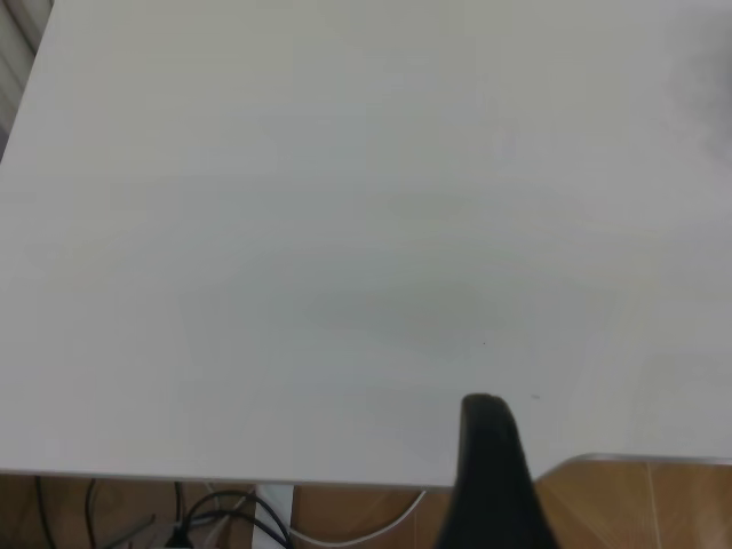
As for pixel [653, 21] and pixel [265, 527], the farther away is pixel [265, 527].
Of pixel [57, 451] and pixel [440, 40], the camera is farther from pixel [440, 40].
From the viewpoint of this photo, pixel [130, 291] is 53.0 centimeters away.
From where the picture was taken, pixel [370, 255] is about 53.6 centimeters away.
